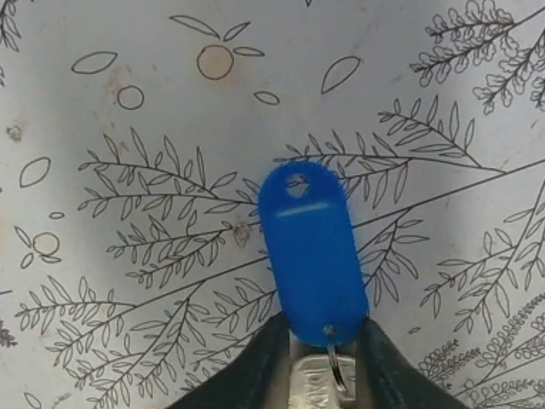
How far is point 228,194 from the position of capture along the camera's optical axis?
0.471 ft

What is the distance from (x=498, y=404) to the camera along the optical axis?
0.148 metres

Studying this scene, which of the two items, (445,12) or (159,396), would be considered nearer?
(445,12)

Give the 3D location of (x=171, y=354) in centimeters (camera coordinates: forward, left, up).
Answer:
(15.5, 2.8, -4.2)

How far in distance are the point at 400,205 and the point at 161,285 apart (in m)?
0.066

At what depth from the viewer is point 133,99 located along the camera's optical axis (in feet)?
0.463

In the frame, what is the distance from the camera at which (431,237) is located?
0.461 feet

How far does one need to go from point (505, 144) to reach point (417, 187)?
24 millimetres

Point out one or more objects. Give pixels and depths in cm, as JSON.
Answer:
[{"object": "blue key", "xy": [313, 247], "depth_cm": 13.9}]

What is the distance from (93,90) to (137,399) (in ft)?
0.278

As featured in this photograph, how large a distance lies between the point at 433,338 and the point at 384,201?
4.1cm

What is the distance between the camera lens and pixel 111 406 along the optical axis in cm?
16.0

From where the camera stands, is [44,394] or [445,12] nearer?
[445,12]

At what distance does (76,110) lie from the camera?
143 millimetres

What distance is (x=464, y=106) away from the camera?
0.133 meters

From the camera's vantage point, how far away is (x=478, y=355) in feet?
0.479

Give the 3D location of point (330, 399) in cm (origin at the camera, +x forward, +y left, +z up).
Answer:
(15.3, -1.6, -5.5)

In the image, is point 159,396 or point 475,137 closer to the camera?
point 475,137
